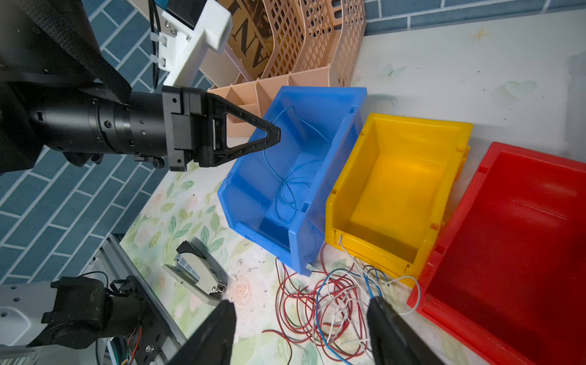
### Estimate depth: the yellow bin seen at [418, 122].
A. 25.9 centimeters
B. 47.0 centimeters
A.

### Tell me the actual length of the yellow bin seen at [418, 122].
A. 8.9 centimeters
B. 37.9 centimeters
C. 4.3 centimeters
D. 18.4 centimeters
D.

